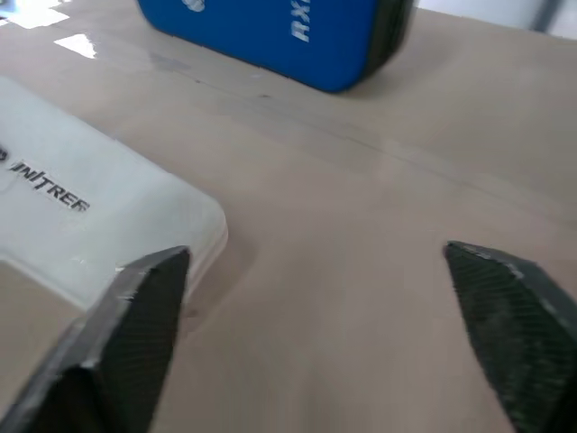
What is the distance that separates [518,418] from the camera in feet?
0.222

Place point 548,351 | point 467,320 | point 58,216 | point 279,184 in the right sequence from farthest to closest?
point 279,184, point 58,216, point 467,320, point 548,351

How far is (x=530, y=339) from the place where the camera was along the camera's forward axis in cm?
6.6

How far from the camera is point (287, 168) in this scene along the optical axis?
0.246 m

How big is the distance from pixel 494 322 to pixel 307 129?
22.4cm

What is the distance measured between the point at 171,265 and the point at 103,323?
2.7cm

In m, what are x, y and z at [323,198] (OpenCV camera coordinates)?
(0.025, -0.012, 0.226)

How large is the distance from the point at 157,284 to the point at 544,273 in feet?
0.265

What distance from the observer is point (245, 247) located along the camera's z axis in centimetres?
19.5

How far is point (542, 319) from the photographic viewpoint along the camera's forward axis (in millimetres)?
63

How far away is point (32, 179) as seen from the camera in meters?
0.166

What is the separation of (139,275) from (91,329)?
0.59 inches

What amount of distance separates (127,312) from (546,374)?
2.96 inches

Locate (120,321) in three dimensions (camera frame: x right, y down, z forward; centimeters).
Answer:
(-2.9, 1.9, 6.2)

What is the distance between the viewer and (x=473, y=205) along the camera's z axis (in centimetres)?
22.5

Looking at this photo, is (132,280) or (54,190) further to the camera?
(54,190)

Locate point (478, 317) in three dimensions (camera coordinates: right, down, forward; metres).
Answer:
(0.046, 0.024, 0.083)

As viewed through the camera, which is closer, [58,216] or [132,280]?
[132,280]

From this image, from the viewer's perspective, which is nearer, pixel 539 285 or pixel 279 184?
pixel 539 285

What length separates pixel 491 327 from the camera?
0.078 meters

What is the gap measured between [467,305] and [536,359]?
25 mm

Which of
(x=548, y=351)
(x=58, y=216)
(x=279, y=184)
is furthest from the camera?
(x=279, y=184)

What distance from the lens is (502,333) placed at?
0.074m
